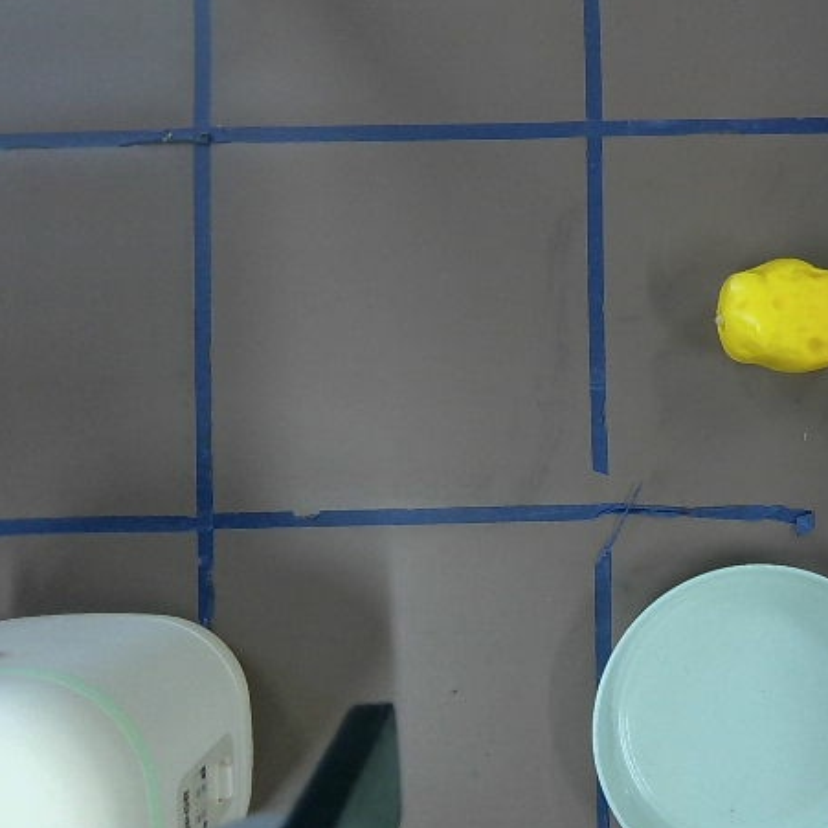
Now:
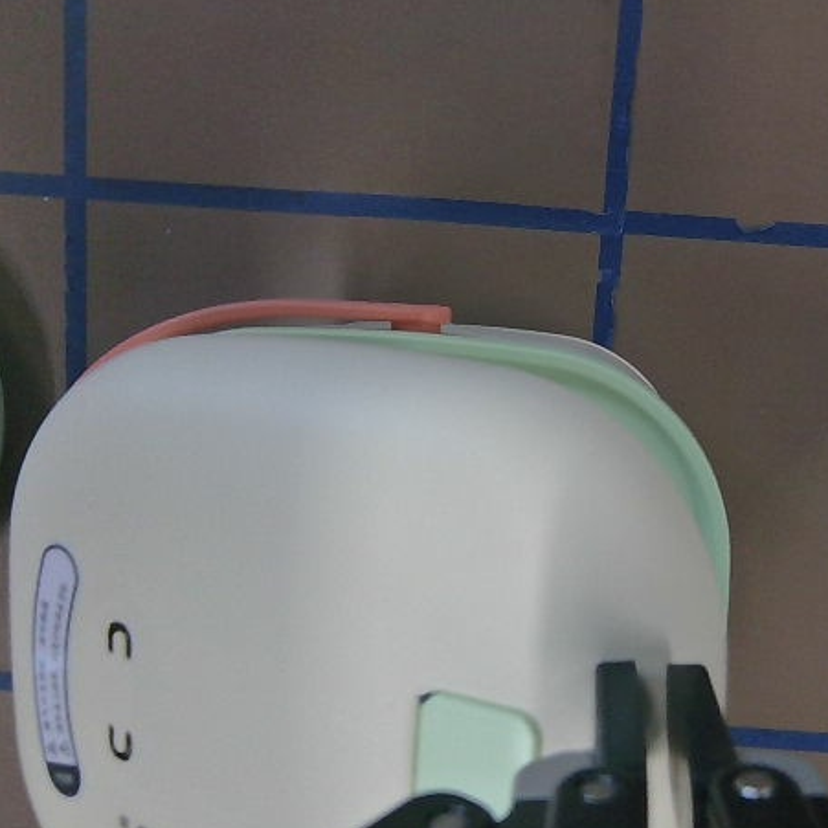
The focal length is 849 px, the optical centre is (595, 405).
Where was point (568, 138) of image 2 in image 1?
[168, 466]
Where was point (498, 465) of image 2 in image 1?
out of view
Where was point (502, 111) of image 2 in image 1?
[119, 452]
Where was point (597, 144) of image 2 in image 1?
[189, 468]
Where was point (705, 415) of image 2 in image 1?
[287, 656]
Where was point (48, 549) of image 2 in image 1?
out of view
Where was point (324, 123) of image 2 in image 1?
out of view
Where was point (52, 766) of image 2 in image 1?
out of view
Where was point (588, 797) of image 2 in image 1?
on the gripper
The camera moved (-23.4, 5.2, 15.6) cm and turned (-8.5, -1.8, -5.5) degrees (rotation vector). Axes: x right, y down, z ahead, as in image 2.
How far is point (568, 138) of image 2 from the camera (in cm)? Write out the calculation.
Same point in image 1: (168, 466)
Lens distortion: small
Corrected for the turn = (168, 466) rotated by (8.5, 1.8, 5.5) degrees = (202, 300)
Disparity in x = 202 − 568 = -366 px
Pixels from centre = 202 − 595 = -393 px
Depth = (focal length × move right − pixels from centre × move ahead) ÷ disparity = (849 × (-23.4) − (-393) × 15.6) ÷ (-366) = (-19866.6 − (-6130.8)) ÷ (-366) = -13735.8 ÷ (-366) = 37.5 cm
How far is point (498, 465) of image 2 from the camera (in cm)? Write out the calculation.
Same point in image 1: out of view, so can't triangulate
Depth ≈ 17.8 cm
